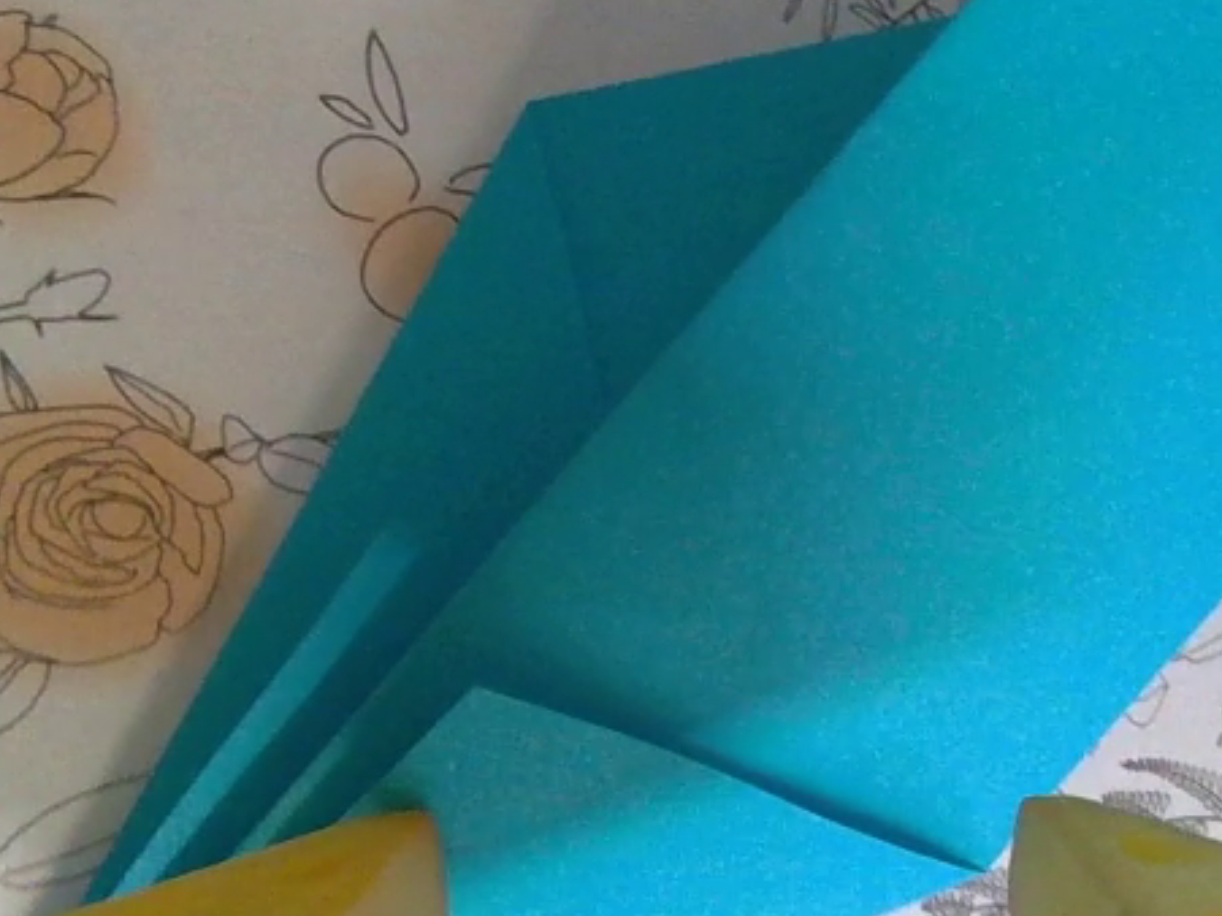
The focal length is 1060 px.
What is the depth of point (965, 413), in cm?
10.4
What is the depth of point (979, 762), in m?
0.130
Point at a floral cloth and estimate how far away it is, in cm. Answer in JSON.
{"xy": [185, 82], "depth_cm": 10.2}
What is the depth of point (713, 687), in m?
0.105
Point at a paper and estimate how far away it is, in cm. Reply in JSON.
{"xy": [803, 570], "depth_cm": 10.4}
